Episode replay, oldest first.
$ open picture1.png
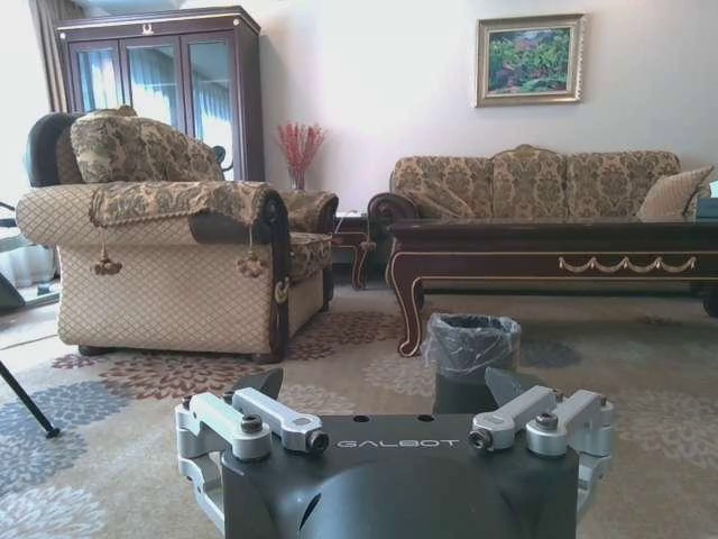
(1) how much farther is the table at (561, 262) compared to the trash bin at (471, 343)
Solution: 1.6 ft behind.
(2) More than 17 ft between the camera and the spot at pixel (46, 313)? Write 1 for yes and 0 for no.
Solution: 0
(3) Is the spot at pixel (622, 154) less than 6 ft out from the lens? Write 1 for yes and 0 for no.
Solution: 0
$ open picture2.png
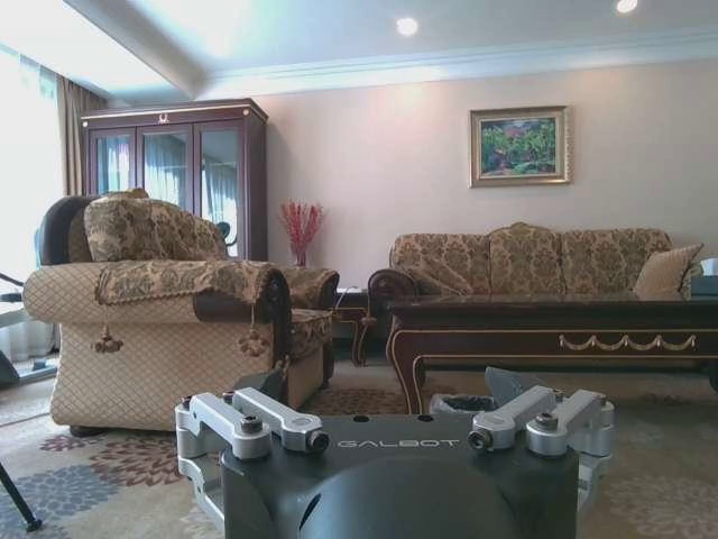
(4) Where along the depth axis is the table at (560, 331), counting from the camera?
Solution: Around 5.2 ft.
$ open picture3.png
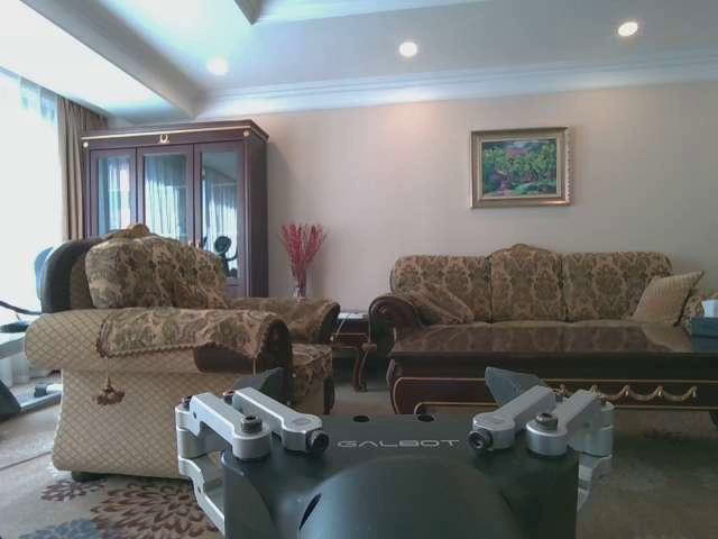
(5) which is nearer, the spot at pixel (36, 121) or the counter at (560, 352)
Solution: I'd say the counter at (560, 352).
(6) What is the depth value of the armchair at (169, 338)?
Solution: The armchair at (169, 338) sits about 4.8 ft away.
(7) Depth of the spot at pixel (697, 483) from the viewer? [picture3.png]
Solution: 5.4 ft.
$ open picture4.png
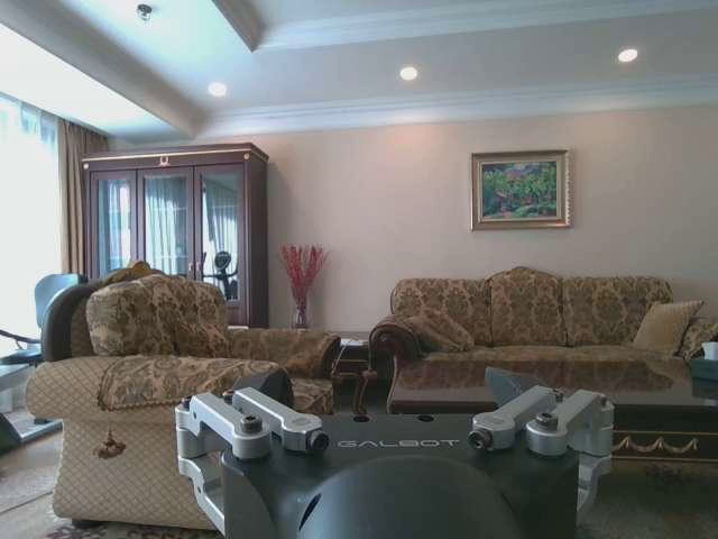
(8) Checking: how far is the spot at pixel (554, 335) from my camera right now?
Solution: The spot at pixel (554, 335) sits about 10.8 ft away.
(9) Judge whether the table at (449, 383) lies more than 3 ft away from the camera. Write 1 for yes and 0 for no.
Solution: 1
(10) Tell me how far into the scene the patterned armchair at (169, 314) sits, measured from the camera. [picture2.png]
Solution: The depth is 4.9 ft.
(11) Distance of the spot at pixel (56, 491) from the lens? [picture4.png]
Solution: The spot at pixel (56, 491) sits about 5.4 ft away.
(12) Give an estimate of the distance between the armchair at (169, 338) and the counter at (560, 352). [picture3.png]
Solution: Looks like 4.5 ft.
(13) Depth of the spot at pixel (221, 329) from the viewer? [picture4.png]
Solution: That's 7.5 ft.
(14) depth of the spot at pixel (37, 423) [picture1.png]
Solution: It's roughly 4.0 ft from the lens.
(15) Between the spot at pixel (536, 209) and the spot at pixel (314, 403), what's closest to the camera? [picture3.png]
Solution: The spot at pixel (314, 403), I think.
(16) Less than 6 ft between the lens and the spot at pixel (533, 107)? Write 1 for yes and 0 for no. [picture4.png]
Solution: 0
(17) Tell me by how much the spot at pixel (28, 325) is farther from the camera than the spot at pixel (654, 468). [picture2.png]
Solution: Depth difference is 6.6 ft.
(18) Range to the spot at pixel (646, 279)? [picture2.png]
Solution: 9.9 ft.
